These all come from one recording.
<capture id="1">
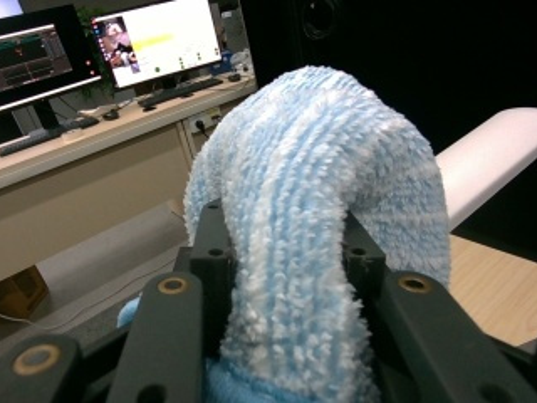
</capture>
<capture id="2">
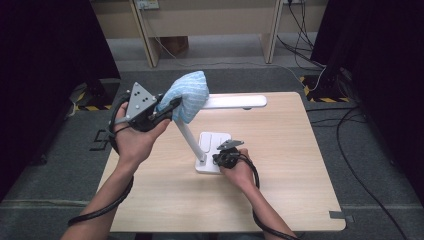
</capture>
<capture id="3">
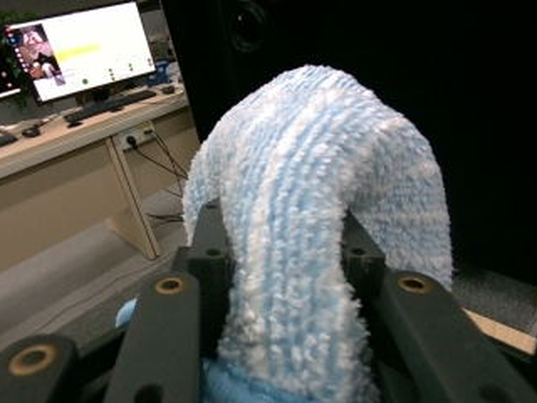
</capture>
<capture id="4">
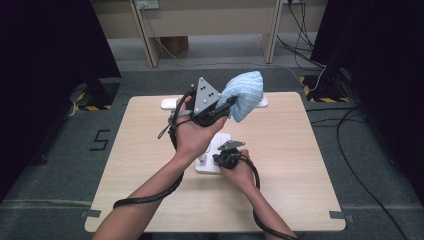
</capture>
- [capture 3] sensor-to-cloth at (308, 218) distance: 0.08 m
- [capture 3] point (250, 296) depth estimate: 0.07 m
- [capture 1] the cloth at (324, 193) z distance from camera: 0.08 m
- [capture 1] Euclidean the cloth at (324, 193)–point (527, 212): 1.37 m
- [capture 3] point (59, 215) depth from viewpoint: 1.46 m
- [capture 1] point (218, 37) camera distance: 1.98 m
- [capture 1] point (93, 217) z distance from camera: 1.54 m
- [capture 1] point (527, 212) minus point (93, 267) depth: -0.77 m
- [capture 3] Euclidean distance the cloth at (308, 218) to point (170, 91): 1.80 m
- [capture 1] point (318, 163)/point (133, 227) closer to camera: Point (318, 163)
